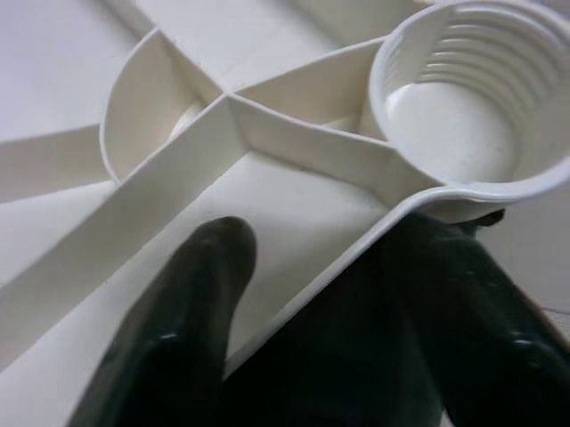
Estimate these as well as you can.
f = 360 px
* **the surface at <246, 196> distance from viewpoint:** 12.6 centimetres
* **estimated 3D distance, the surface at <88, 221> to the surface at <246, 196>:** 4.9 centimetres
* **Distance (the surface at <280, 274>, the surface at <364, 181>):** 3.9 centimetres
